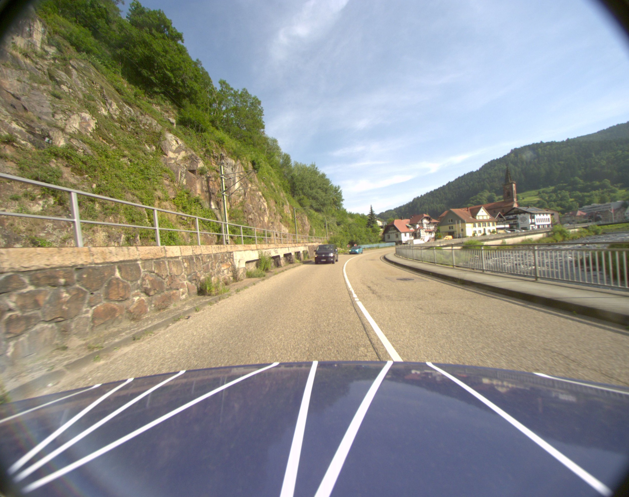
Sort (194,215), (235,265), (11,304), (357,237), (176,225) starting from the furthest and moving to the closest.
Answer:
(357,237), (194,215), (176,225), (235,265), (11,304)

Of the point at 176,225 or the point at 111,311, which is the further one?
the point at 176,225

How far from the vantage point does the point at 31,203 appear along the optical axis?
940cm

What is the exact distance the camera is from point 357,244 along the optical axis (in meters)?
54.3

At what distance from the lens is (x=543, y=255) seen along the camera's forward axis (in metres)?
6.76

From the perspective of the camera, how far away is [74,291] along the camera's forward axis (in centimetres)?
368

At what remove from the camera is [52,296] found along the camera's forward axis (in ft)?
11.0

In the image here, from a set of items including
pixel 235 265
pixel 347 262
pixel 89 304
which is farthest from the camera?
pixel 347 262

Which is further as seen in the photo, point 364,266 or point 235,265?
point 364,266

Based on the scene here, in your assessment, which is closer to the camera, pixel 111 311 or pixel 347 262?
pixel 111 311

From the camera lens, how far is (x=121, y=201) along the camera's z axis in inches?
506

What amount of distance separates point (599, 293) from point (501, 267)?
3180mm

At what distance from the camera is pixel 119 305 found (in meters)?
4.40

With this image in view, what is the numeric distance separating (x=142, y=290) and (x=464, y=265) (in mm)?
12828

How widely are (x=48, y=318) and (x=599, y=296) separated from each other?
11347mm

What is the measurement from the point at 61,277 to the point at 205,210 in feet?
61.4

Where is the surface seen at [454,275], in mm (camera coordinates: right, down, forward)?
(6652, 1184, 10556)

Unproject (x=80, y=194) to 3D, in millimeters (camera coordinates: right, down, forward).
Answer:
(-11867, -2877, 11157)

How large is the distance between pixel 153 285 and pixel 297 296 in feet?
13.7

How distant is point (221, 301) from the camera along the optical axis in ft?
23.2

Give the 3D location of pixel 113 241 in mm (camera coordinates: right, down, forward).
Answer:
(-10419, -479, 11377)

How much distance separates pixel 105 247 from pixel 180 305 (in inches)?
316

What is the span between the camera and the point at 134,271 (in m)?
4.97
